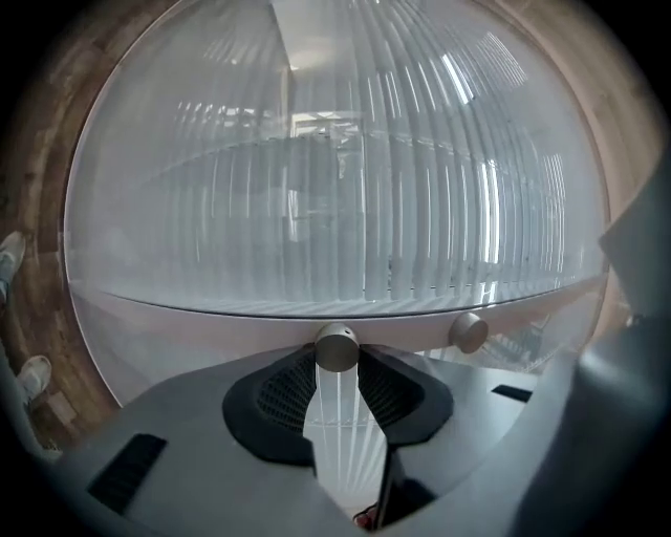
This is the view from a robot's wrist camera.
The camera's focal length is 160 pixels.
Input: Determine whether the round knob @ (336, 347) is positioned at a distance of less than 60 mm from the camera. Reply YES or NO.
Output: NO
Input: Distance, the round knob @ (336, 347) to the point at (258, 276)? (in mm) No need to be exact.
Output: Roughly 86 mm in a straight line.
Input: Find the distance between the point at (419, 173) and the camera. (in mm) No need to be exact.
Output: Estimated at 125 mm.
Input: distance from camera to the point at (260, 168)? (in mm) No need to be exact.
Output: It's about 117 mm away.
